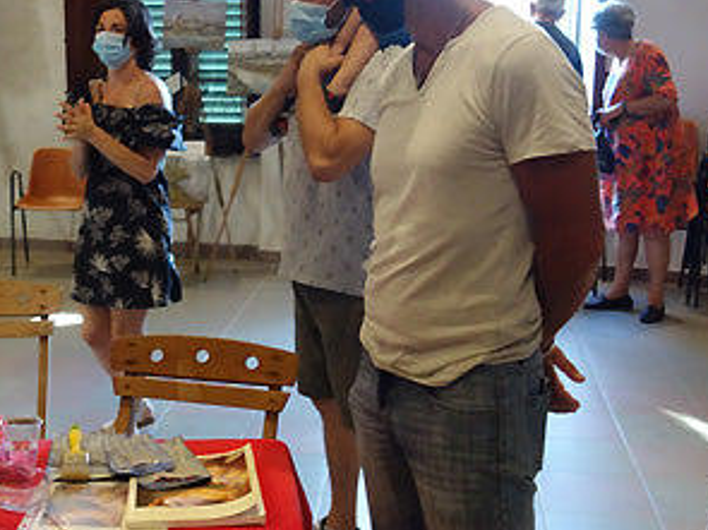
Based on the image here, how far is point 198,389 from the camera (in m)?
2.34

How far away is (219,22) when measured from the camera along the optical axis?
6.63 metres

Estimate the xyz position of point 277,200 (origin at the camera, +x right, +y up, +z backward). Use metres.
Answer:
(-0.53, 0.44, -7.09)

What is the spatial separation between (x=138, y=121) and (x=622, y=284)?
11.8 ft

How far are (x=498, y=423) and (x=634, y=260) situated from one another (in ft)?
16.0

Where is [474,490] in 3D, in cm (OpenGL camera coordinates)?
(18, -35, -169)

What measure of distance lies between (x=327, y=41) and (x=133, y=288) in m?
1.40

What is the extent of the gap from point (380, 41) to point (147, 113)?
1.41 metres

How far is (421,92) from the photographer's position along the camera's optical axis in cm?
169

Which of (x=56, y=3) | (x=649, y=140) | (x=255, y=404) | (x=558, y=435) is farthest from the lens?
(x=56, y=3)

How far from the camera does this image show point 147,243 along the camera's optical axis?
11.6 feet

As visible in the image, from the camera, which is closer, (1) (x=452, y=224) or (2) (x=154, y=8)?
(1) (x=452, y=224)

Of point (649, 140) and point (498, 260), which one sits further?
point (649, 140)

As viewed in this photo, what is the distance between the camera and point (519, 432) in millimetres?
1693

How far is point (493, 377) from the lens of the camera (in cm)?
167

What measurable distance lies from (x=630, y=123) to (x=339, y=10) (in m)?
4.10

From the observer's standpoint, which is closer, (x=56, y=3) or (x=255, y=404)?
(x=255, y=404)

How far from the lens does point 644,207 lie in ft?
19.7

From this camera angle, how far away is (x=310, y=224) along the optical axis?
2.60 metres

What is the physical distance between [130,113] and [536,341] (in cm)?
215

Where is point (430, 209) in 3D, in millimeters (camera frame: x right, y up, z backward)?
(117, 87, -1653)

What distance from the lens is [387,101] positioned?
5.81ft

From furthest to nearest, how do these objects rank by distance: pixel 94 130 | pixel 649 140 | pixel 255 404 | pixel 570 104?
1. pixel 649 140
2. pixel 94 130
3. pixel 255 404
4. pixel 570 104
